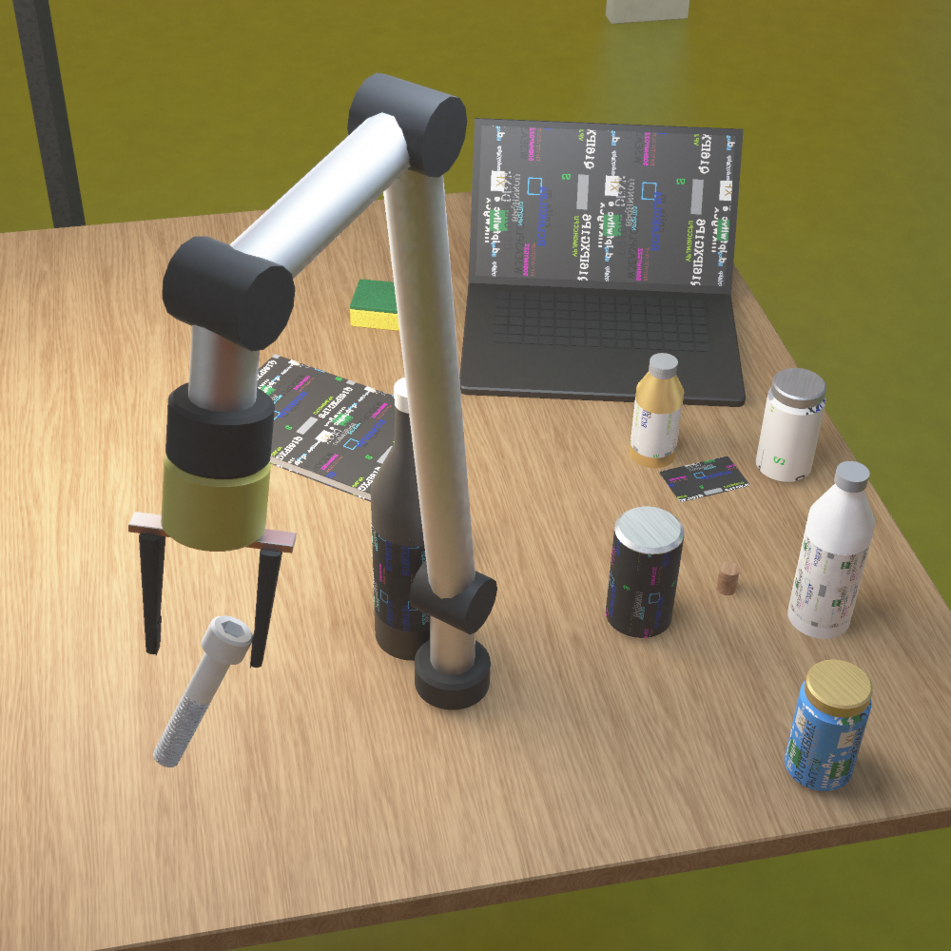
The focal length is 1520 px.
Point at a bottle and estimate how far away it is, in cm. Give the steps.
Pixel: (657, 414)
Opposite edges: (635, 407), (681, 413)
Span in pixels = √((681 − 635)² + (413 − 407)²) = 46 px
Real span ≈ 5.0 cm
Depth = focal length × real span / span in pixels = 1520 × 5.0 / 46 = 165.2 cm
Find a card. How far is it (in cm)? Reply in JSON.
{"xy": [704, 478], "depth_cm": 168.2}
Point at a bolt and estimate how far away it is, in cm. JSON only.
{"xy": [216, 661], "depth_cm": 103.0}
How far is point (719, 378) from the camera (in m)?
1.805
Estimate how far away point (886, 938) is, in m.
2.226
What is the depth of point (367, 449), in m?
1.691
